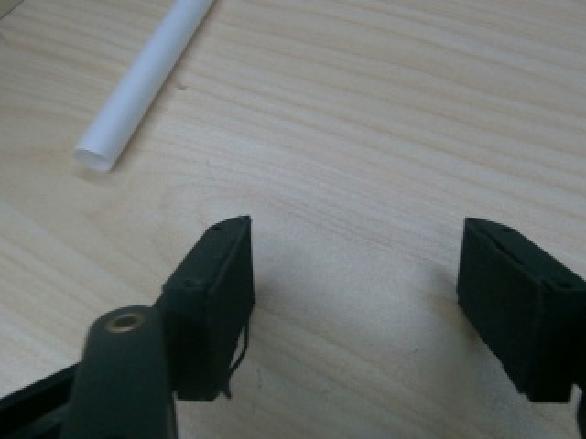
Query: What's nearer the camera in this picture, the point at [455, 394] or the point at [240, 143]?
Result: the point at [455, 394]
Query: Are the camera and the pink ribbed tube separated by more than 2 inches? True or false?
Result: no pink ribbed tube visible
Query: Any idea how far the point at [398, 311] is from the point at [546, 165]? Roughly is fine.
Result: 3 inches
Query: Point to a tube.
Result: [143, 86]
